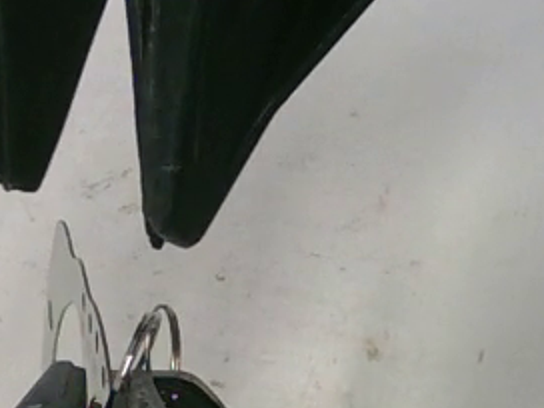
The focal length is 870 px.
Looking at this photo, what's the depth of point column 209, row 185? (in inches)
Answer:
5.5 in.
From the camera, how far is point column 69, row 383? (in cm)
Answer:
12.6 cm.
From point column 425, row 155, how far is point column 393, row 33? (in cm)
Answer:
11.8 cm.
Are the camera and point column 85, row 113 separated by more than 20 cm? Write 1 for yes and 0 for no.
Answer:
1
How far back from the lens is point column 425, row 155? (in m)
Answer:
0.465 m.
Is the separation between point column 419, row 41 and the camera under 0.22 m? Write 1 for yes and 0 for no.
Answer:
0
